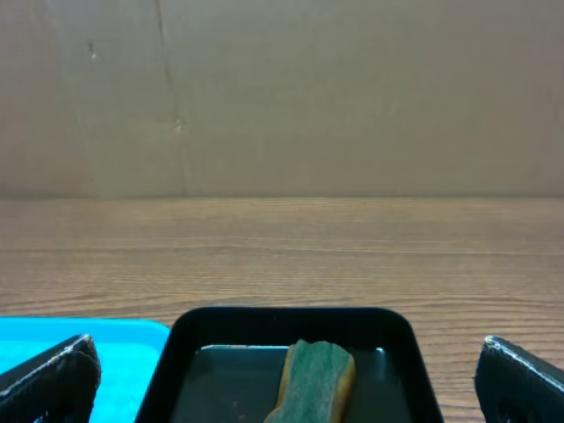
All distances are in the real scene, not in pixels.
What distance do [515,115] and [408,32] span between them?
207 millimetres

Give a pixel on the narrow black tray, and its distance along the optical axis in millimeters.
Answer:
[228,390], 301 millimeters

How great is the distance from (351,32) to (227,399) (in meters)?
0.467

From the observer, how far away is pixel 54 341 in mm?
353

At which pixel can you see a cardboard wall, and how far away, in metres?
(289, 93), 0.569 metres

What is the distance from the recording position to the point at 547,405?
0.070m

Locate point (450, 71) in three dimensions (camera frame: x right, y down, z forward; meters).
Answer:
(0.236, -0.197, 0.550)

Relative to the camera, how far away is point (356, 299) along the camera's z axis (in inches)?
15.81

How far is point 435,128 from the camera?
588 mm

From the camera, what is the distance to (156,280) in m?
0.440

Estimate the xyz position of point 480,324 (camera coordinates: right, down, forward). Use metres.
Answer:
(0.184, 0.105, 0.362)

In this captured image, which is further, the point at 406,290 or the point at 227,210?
the point at 227,210

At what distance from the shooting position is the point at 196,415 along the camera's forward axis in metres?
0.282

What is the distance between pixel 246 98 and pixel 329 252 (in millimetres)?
257

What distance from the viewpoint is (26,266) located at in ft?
1.548

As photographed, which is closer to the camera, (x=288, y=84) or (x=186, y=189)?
(x=288, y=84)

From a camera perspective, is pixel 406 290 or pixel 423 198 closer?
pixel 406 290

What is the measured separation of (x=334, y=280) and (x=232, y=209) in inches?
9.20

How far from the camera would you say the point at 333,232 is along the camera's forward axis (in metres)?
0.530
